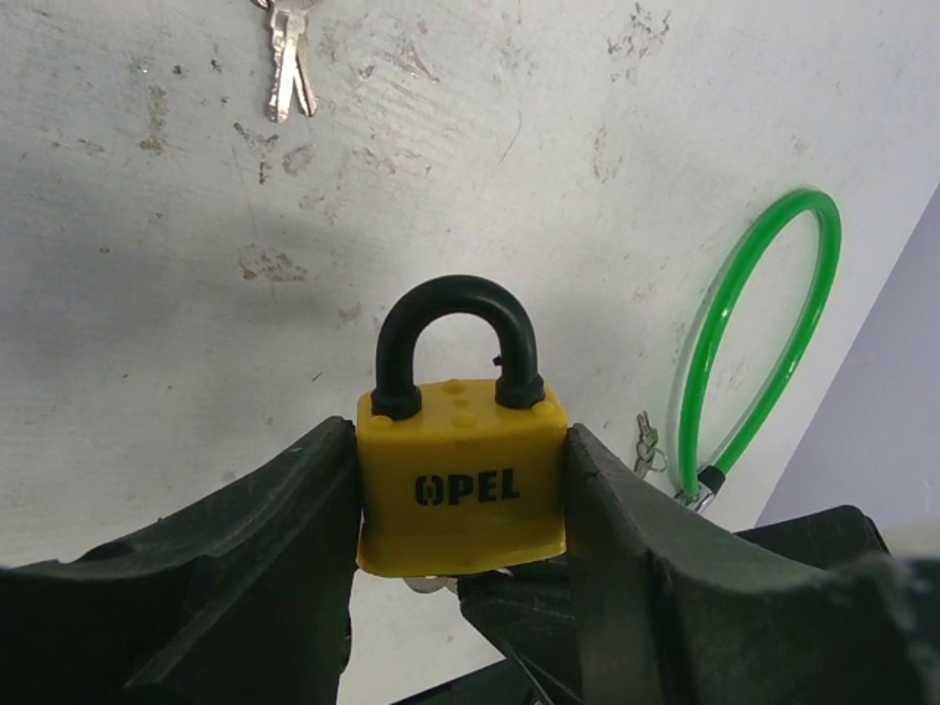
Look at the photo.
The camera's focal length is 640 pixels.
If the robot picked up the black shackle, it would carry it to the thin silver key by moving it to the left in the frame.
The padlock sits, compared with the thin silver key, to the right in the photo.
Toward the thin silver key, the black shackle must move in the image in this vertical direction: up.
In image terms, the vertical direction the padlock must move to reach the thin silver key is up.
